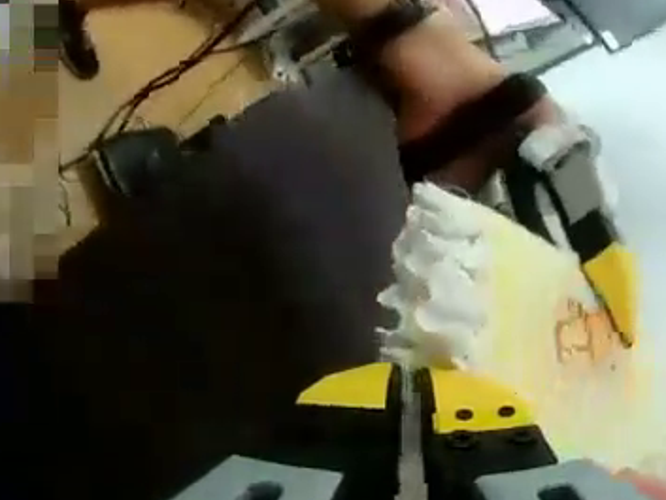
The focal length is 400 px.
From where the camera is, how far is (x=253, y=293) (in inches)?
7.76

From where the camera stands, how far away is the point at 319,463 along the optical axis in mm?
70

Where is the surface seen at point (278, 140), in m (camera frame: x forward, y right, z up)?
(0.279, -0.041, 0.077)

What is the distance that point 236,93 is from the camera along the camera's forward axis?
164.3 centimetres

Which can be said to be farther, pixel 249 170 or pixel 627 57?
pixel 627 57

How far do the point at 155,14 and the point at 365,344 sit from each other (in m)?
1.594

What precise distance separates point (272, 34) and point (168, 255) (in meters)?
2.161

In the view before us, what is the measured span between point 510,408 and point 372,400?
32 millimetres

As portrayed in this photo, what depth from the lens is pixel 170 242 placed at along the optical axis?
0.166 m

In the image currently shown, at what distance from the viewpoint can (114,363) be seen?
0.119 m

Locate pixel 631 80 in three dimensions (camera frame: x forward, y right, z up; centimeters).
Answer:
(132.5, 134.7, 74.5)

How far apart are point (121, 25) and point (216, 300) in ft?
4.599

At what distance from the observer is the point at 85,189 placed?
86.2 cm

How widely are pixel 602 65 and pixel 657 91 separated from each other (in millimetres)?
690

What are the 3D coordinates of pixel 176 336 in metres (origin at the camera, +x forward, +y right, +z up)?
(0.148, -0.063, -0.036)

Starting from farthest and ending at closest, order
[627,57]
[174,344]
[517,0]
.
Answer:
1. [627,57]
2. [517,0]
3. [174,344]

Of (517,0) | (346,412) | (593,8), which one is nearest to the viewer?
(346,412)

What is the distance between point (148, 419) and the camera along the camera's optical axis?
0.120 meters

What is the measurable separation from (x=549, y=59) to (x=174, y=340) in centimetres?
271.2

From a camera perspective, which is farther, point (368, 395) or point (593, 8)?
point (593, 8)

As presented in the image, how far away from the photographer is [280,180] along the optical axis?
261 mm

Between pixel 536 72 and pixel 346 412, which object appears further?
pixel 536 72

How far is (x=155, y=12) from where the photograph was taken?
1.289 metres
